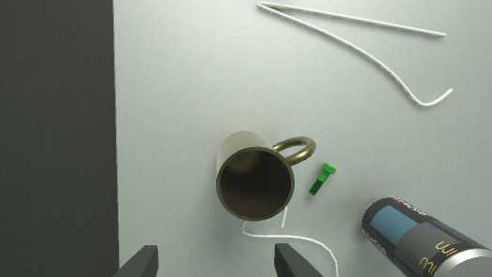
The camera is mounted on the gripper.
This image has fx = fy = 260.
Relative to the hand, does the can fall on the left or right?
right
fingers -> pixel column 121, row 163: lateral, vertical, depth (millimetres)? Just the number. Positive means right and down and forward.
-116, -9, 180
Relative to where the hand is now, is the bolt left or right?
right
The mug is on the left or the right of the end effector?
right
